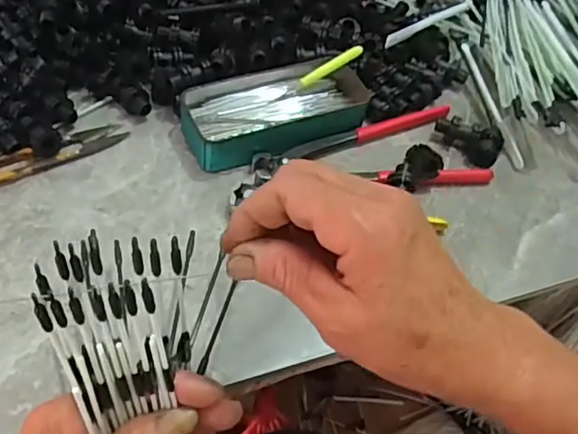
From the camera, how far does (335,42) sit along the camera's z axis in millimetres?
539

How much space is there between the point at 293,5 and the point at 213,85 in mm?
133

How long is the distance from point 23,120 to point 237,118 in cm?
16.9

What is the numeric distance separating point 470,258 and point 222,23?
29.0 cm

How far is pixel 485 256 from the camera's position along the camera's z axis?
45.2 centimetres

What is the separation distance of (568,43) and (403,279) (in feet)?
1.495

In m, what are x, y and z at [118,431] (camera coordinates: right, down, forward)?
(-0.082, 0.104, 0.277)

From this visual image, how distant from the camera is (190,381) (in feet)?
0.927

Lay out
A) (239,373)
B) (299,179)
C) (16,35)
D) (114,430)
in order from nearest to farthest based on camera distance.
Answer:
(299,179) → (114,430) → (239,373) → (16,35)

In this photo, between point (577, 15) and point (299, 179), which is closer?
point (299, 179)

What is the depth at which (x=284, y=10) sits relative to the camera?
548 mm

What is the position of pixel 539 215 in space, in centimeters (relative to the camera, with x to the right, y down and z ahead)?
(20.8, -0.1, 48.6)

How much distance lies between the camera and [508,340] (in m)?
0.239

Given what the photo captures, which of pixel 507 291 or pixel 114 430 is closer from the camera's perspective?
pixel 114 430

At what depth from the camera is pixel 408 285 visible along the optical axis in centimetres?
22.3

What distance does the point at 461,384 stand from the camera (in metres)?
0.232

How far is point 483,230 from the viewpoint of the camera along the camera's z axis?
1.532 feet

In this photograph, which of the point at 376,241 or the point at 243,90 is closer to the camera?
the point at 376,241

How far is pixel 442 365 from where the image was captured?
229 mm

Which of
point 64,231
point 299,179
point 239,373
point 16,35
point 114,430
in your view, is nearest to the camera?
point 299,179

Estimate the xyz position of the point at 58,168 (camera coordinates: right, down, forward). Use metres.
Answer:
(-0.181, -0.038, 0.449)

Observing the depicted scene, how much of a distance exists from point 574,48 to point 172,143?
39.3 cm

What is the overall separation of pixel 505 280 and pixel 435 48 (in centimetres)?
25.1
